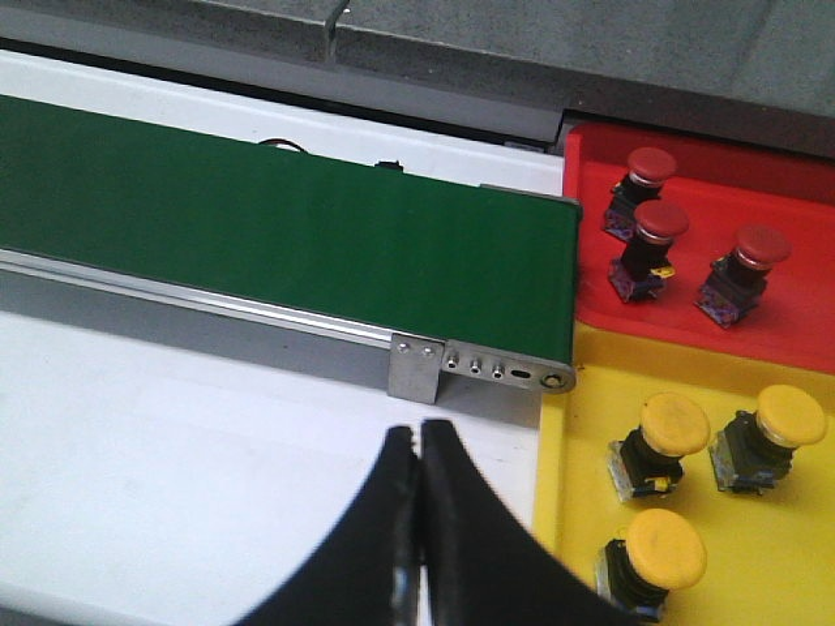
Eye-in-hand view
If a perception system reported the yellow button near <666, 548>'s side relative to the gripper in the camera view without error, which side would it report, left or right?
Answer:
right
Which way does the yellow button near <666, 548> travel if it's shoved inward, toward the photo's middle, left or right?
Answer:
left
